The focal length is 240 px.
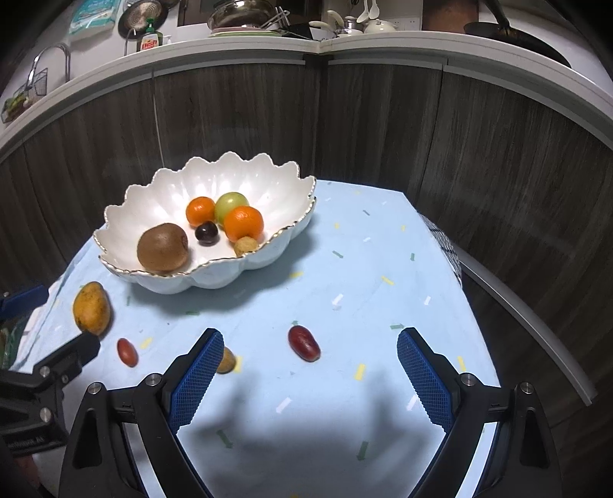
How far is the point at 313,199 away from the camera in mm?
232

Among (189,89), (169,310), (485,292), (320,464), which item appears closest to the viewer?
(320,464)

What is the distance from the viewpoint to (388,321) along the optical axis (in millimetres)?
204

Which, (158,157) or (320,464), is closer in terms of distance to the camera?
(320,464)

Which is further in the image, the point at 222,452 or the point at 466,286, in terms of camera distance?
the point at 466,286

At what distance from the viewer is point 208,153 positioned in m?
0.511

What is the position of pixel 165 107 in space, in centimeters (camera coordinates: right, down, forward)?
(-32.9, -35.7, 37.5)

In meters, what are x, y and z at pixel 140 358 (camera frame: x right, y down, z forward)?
(-0.151, 0.085, 0.159)

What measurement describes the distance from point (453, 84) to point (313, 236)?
35.4cm

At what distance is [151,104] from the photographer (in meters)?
0.350

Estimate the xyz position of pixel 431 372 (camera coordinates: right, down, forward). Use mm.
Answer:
(45, 40, 72)

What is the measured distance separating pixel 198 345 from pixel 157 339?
0.131 metres

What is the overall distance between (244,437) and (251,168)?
35.6cm

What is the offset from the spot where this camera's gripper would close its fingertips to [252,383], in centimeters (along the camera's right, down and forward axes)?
(-4.4, 5.4, 2.9)

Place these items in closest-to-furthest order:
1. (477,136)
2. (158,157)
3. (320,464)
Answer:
(320,464)
(477,136)
(158,157)

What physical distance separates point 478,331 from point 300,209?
9.38 inches

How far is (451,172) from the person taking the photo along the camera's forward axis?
1.105 ft

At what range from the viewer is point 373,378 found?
163mm

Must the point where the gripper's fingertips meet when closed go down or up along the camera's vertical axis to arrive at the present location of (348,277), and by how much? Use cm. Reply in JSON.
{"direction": "up", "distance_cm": 2.2}

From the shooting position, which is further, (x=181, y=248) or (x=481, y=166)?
(x=481, y=166)

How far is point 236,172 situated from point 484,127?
1.346 feet

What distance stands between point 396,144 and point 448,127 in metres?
0.128

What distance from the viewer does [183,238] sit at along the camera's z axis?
0.739 ft

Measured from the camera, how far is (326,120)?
574 millimetres

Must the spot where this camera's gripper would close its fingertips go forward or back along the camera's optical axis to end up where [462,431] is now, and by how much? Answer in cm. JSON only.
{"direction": "back", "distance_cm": 8.7}

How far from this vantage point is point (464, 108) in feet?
0.851

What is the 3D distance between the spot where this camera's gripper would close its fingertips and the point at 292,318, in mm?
80
